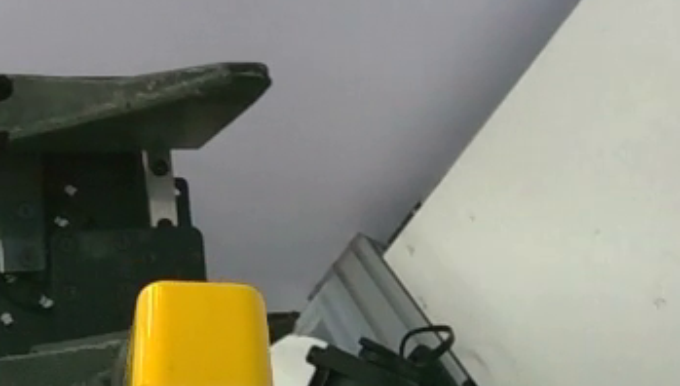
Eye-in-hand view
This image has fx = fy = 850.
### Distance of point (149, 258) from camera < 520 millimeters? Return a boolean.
True

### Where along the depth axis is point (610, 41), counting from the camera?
Roughly 759 millimeters

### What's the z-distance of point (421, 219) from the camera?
Roughly 849 millimeters

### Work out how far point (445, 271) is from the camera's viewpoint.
Roughly 785 millimeters

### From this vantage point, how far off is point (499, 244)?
Roughly 747 millimeters

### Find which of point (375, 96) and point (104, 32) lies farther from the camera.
Point (375, 96)

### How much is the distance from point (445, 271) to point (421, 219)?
Roughly 80 millimeters

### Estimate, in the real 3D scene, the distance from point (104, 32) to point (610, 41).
Roughly 425 millimeters

